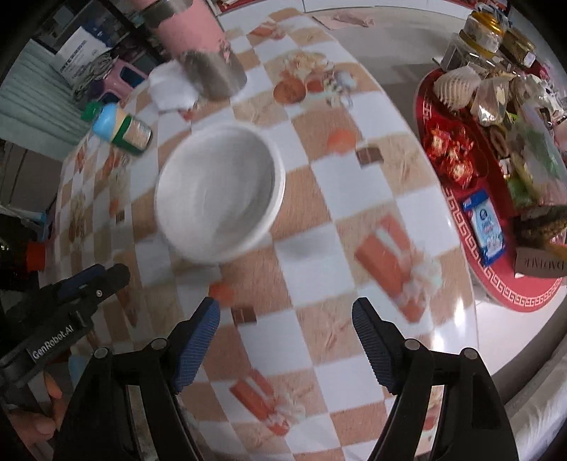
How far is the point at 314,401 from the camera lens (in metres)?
0.19

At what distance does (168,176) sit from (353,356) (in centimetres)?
25.7

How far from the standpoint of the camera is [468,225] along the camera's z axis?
335mm

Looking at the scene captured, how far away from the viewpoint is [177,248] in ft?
0.59

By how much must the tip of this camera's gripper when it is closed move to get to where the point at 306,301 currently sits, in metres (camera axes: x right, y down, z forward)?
(0.019, 0.020, 0.071)

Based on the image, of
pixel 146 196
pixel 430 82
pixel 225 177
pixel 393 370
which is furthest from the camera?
pixel 430 82

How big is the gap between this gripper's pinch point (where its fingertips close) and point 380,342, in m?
0.06

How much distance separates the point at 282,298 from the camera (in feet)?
0.67

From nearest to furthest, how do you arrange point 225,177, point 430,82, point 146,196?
point 225,177
point 146,196
point 430,82

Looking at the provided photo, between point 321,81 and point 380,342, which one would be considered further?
point 321,81

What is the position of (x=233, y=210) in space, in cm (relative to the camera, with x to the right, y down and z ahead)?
(-5.5, -3.3, 22.1)

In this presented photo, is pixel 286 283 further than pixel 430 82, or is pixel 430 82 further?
pixel 430 82

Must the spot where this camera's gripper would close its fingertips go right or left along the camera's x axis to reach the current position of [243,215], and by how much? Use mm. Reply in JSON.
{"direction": "left", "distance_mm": 43}

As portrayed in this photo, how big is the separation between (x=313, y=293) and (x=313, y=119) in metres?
0.19

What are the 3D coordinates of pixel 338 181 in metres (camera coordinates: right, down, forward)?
(0.052, -0.059, 0.202)

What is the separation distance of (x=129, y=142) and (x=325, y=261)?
1.012 ft

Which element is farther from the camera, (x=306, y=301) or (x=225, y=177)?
(x=225, y=177)

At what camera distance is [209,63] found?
7.05 inches

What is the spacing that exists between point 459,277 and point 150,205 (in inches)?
14.85

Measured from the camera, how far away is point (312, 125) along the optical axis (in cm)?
21.4

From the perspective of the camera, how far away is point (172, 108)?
0.26 metres

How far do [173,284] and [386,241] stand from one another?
0.24 metres

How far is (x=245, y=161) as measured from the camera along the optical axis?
210mm

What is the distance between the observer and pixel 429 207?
0.582ft

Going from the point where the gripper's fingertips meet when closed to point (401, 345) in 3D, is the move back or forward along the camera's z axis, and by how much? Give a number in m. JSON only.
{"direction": "back", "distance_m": 0.058}

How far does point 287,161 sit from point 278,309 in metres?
0.15

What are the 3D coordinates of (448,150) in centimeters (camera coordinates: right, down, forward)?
(32.6, -18.4, 31.8)
